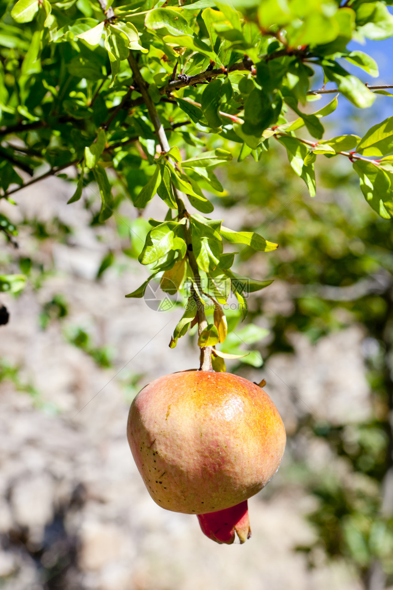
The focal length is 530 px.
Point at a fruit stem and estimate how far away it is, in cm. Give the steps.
Position in the image: (180, 209)
Endpoints: (130, 51), (211, 370)
Size in the image = √((211 - 130)² + (370 - 51)²) = 329 px
Actual size ≈ 18.2 cm
Distance = focal length · actual size / size in the image = 530 · 18.2 / 329 = 29.3 cm
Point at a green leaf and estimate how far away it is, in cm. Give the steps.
Position in the image: (299, 162)
Endpoints: (287, 136), (315, 195)
Size in the image = √((315 - 287)² + (195 - 136)²) = 65 px
Actual size ≈ 3.5 cm
Distance = focal length · actual size / size in the image = 530 · 3.5 / 65 = 28.5 cm
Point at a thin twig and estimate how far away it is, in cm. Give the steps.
Position in the image: (317, 144)
Endpoints: (272, 130), (378, 164)
Size in the image = √((378 - 272)² + (164 - 130)²) = 111 px
Actual size ≈ 6.0 cm
Distance = focal length · actual size / size in the image = 530 · 6.0 / 111 = 28.6 cm
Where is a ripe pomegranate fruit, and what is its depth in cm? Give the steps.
Position in the image: (206, 446)
Endpoints: (172, 374), (248, 537)
Size in the image = √((248 - 172)² + (537 - 374)²) = 180 px
Actual size ≈ 9.3 cm
Distance = focal length · actual size / size in the image = 530 · 9.3 / 180 = 27.4 cm
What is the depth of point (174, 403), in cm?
27.5
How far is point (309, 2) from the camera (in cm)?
18.8
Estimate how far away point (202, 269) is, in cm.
28.2
